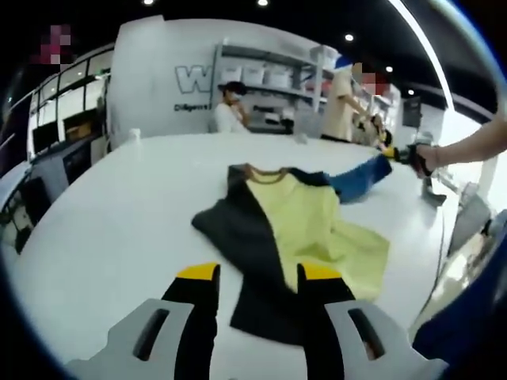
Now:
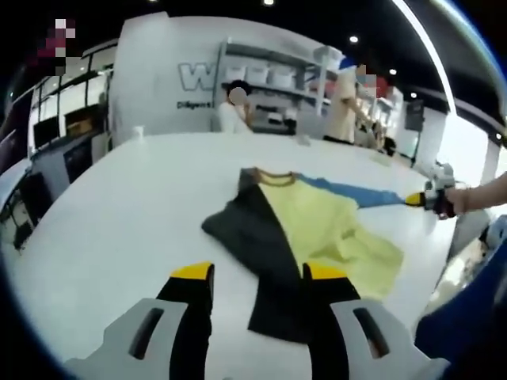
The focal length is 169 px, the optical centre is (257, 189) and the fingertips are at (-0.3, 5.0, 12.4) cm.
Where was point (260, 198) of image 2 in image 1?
[248, 195]
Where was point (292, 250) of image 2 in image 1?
[278, 247]
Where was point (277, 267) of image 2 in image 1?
[263, 264]
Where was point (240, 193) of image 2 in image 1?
[229, 191]
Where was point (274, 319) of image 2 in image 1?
[264, 318]
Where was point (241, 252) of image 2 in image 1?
[228, 249]
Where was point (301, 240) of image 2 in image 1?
[287, 236]
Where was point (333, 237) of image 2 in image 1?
[320, 233]
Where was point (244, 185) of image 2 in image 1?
[232, 182]
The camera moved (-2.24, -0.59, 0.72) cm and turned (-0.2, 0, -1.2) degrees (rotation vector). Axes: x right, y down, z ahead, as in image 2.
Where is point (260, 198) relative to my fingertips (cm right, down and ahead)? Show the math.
Same point in image 1: (248, 195)
Lens distortion: small
Without the rotation = (248, 195) rotated by (0.2, 0, 1.2) degrees = (248, 194)
Parallax in x = 248 - 260 = -12 px
Pixels from centre = 248 - 257 = -9 px
Depth = (focal length · move right - pixels from centre · move ahead) / parallax = (169 · (-2.24) - (-9) · 0.72) / (-12) = (-378.56 - (-6.48)) / (-12) = -372.08 / (-12) = 31.0 cm
Right of the camera = (x - centre x) · depth / focal length = (260 - 257) · 31.0 / 169 = 0.6 cm
Down from the camera = (y - centre y) · depth / focal length = (198 - 189) · 31.0 / 169 = 1.7 cm
Offset = (right, down, depth) - fingertips = (0.6, 1.7, 31.0) - (-0.3, 5.0, 12.4) = (0.9, -3.3, 18.6) cm
Between the fingers? no
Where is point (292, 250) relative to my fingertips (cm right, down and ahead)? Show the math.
Same point in image 1: (278, 247)
Lens distortion: too large to triangulate
Depth ≈ 24.1 cm
Right of the camera ≈ 5.4 cm
Down from the camera ≈ 9.2 cm
Offset = (right, down, depth) - fingertips = (5.4, 9.2, 24.1) - (-0.3, 5.0, 12.4) = (5.7, 4.2, 11.7) cm
Between the fingers? no
